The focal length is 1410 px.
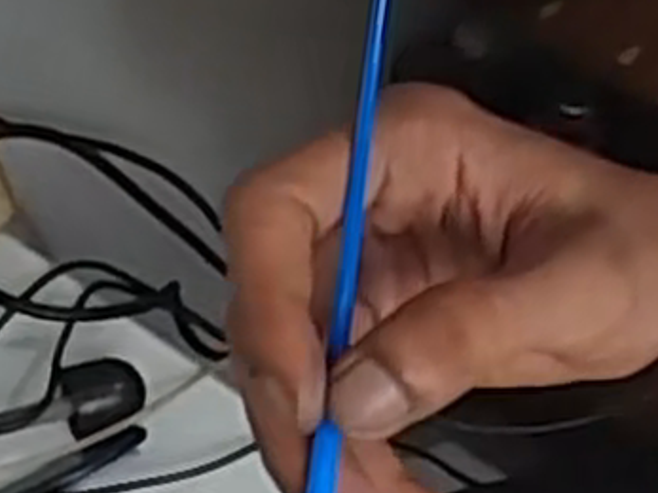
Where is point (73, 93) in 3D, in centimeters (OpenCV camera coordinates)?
(-19.5, -11.8, 111.6)

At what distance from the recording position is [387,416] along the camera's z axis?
0.924 ft

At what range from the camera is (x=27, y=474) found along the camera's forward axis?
0.561m

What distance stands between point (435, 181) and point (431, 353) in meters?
0.051

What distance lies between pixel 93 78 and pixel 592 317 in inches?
33.93

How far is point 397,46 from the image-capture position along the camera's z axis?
46.84 inches

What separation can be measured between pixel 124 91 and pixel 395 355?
87.4 centimetres

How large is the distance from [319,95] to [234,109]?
70 mm

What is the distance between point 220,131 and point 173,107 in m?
0.045

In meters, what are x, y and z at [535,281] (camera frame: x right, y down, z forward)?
(0.042, 0.007, 0.284)

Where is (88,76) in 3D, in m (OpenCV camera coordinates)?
(-0.182, -0.130, 1.107)

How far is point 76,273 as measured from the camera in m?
0.631

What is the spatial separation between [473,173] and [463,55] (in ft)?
2.953

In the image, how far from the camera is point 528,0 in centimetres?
114.5

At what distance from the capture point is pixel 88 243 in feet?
3.310

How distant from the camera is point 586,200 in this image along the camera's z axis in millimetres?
312

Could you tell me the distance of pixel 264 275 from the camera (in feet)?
0.940

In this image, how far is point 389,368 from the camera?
0.280 meters
